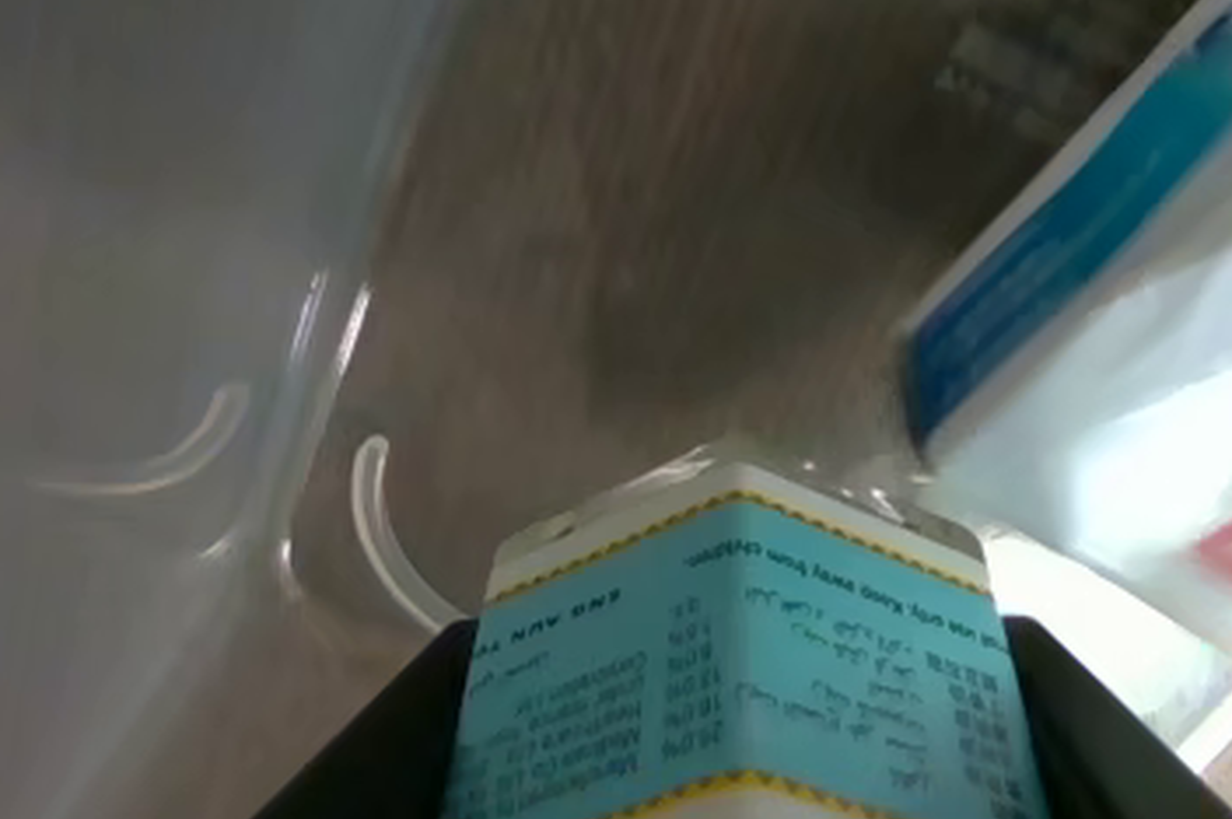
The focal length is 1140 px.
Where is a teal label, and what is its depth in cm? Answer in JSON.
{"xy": [747, 656], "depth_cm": 6.9}
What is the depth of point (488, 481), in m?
0.12
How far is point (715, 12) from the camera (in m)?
0.10
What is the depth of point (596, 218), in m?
0.11
